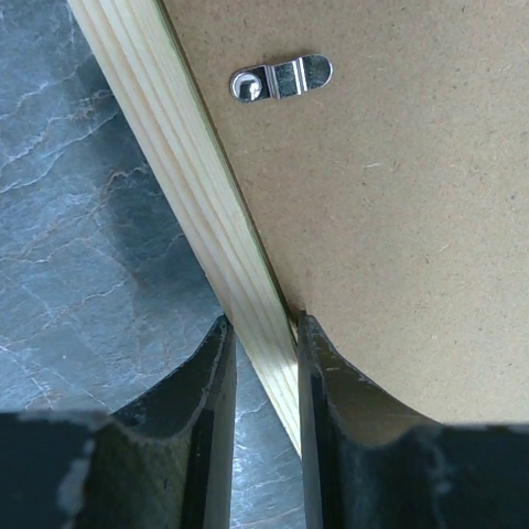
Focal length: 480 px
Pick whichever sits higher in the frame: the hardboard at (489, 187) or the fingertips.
In the frame, the hardboard at (489, 187) appears higher than the fingertips.
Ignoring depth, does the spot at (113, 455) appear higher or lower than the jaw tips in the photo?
The spot at (113, 455) is lower in the photo.
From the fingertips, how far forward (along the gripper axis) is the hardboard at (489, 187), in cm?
Around 3.3 centimeters to go.
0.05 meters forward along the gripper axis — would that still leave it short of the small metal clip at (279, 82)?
no
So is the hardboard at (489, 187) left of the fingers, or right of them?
The answer is right.
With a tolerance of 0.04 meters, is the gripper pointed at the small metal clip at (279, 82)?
no
